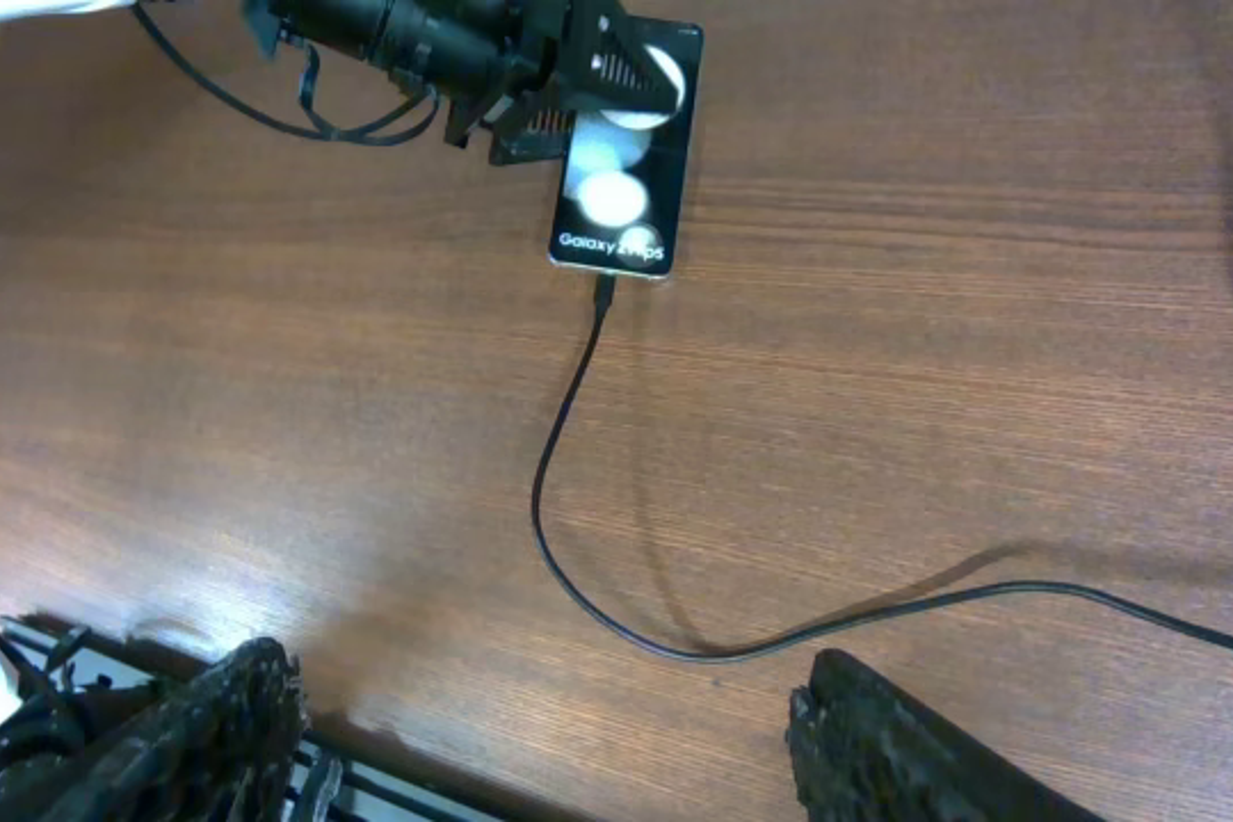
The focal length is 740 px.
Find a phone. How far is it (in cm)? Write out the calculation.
Position in the image: (617, 213)
Edge pixels: (572, 137), (685, 153)
Span in the image = sqrt((685 - 572)^2 + (153 - 137)^2) = 114 px
Real span ≈ 7.2 cm
Distance = focal length * real span / span in the image = 740 * 7.2 / 114 = 46.7 cm
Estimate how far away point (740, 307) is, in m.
0.404
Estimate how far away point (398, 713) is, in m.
0.427
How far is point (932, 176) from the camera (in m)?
0.379
